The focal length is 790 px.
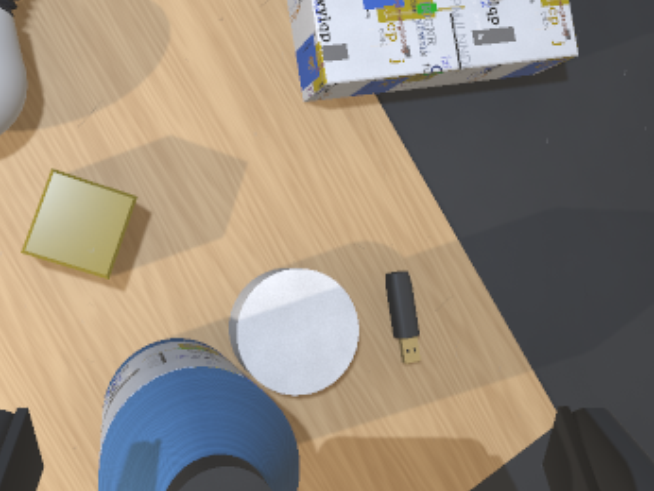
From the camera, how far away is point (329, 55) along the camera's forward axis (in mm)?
338

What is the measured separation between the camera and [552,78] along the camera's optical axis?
0.42 metres

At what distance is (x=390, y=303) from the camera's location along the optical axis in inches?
15.03

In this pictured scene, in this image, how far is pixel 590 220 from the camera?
42.0cm

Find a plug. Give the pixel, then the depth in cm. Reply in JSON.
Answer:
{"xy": [403, 314], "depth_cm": 37.6}

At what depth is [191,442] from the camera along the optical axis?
0.23m

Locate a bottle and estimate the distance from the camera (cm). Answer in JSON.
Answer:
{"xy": [195, 450], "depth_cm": 22.4}

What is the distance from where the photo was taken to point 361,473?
38.3cm

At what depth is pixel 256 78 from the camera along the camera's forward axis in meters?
0.37

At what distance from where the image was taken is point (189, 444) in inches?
8.92

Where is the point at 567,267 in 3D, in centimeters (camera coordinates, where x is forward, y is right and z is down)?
(41.6, 12.6, 1.1)

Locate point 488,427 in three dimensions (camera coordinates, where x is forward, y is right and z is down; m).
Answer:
(0.401, 0.080, 0.090)

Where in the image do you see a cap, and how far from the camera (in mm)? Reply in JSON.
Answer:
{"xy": [293, 331], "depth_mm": 350}

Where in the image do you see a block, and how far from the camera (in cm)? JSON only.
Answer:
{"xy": [80, 223], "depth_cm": 31.6}
